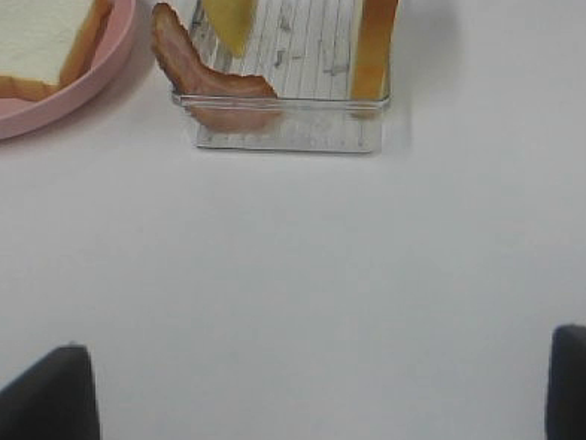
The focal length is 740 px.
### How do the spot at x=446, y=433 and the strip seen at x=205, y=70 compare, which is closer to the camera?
spot at x=446, y=433

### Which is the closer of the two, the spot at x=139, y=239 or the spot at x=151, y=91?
spot at x=139, y=239

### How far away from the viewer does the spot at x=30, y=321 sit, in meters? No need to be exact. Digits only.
0.41

